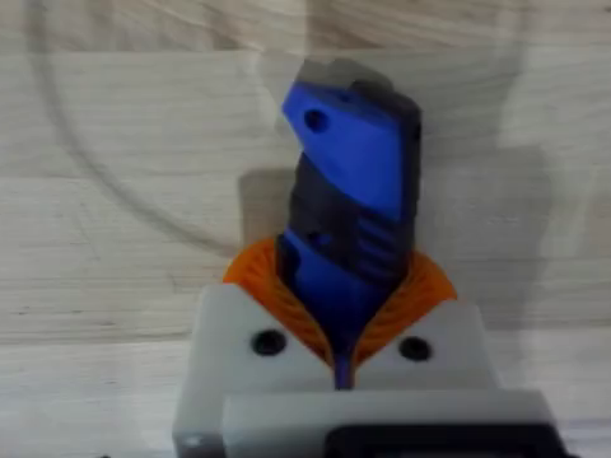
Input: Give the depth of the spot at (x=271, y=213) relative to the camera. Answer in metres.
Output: 0.192
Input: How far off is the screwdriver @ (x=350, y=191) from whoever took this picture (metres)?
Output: 0.165
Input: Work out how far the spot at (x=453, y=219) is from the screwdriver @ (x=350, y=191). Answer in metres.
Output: 0.055
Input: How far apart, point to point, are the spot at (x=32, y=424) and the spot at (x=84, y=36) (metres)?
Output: 0.219
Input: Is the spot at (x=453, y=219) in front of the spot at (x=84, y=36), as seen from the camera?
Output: no
